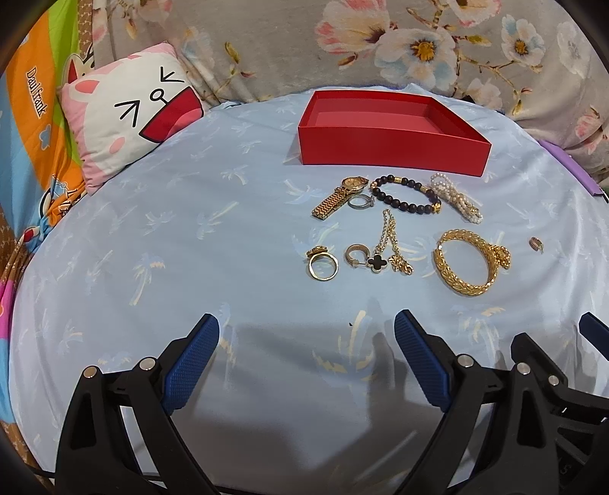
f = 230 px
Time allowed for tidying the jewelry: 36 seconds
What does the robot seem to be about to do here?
It seems to be about to sort the jewelry, probably into the open container.
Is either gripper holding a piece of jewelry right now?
No, they're empty.
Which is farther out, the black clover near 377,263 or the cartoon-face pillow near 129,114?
cartoon-face pillow
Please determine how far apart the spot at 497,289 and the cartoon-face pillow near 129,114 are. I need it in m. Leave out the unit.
0.644
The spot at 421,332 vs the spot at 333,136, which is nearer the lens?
spot at 421,332
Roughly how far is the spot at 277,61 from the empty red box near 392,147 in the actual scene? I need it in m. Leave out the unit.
0.447
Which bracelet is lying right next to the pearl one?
The dark beaded bracelet
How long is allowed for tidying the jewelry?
36 seconds
